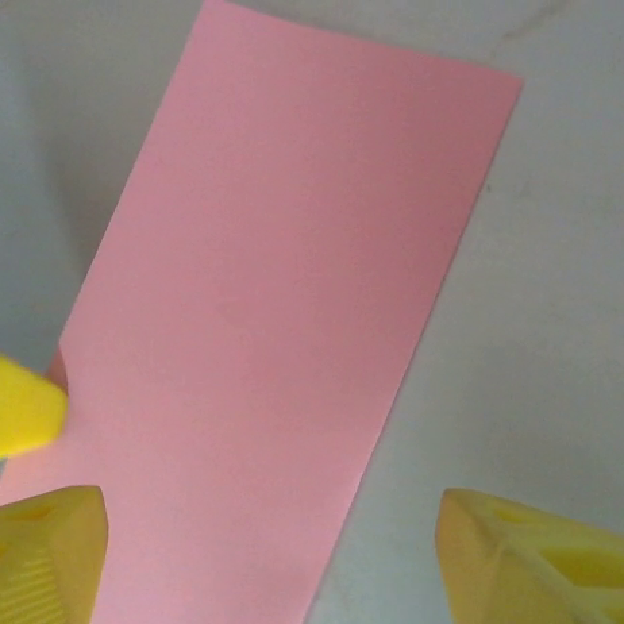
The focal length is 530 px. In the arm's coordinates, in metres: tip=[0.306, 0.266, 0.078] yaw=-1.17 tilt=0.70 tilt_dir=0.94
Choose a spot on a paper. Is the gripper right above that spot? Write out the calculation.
Paper: at (254, 304)
Going straight down, the gripper lands at: (360, 465)
Offset right in the image: about -0.034 m
Offset up in the image: about 0.049 m
Image right, in the arm's axes = (cos(yaw), sin(yaw)) = (cos(-1.17), sin(-1.17)) = (0.390, -0.921)
Image up, in the arm's axes = (-sin(yaw), cos(yaw)) = (0.921, 0.390)
Move = offset right * image right + offset up * image up = -0.034 * (0.390, -0.921) + 0.049 * (0.921, 0.390) = (0.032, 0.050) m
Target = tip + move = (0.306, 0.266) + (0.032, 0.050) = (0.338, 0.316) m
Length of the move = sqrt(0.032^2 + 0.050^2) = 0.059 m
Lined up (within 0.02 m)? 0.059 >= 0.02, so no
